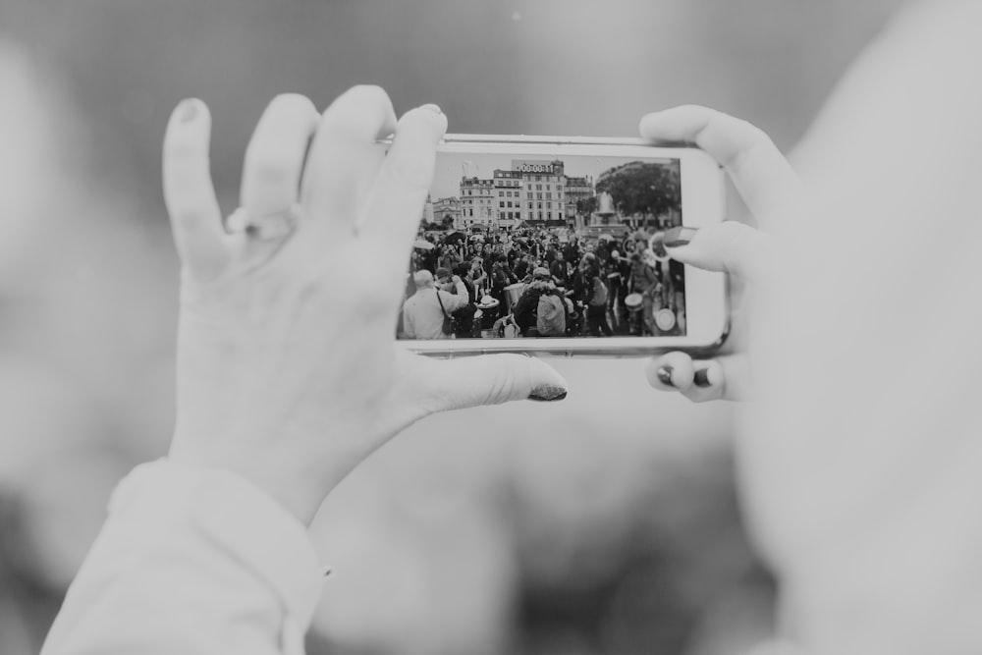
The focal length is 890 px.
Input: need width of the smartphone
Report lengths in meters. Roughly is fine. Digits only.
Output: 0.07
